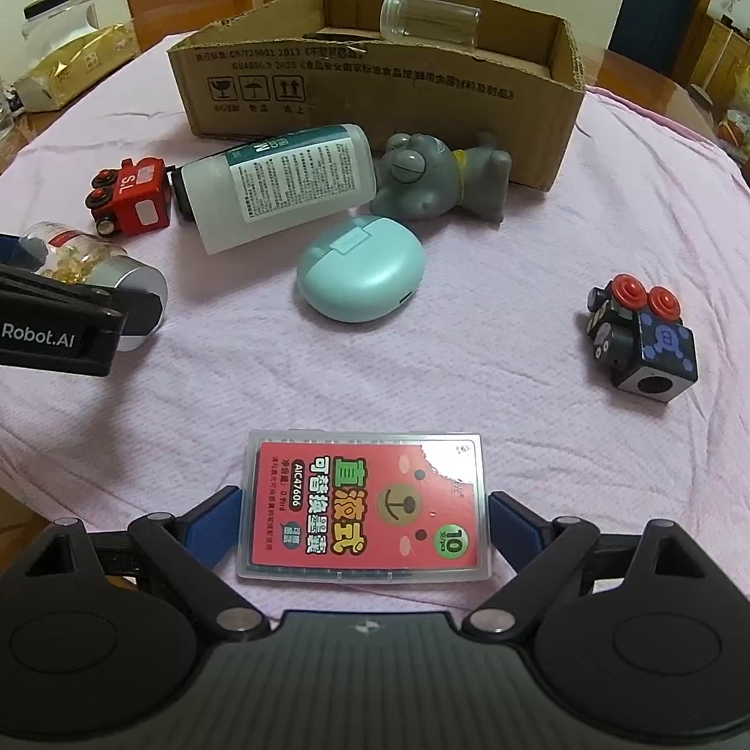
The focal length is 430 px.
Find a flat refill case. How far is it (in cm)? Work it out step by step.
Pixel: (367, 514)
Edge pixels: (364, 582), (367, 435)
Apparent span = √((367 - 364)² + (582 - 435)²) = 147 px
Real span ≈ 4.8 cm
Depth = focal length · real span / apparent span = 430 · 4.8 / 147 = 14.0 cm
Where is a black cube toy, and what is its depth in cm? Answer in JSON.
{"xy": [641, 347], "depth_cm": 15.6}
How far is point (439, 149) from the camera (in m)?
0.182
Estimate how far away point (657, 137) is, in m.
0.281
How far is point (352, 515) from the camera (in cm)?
13.2
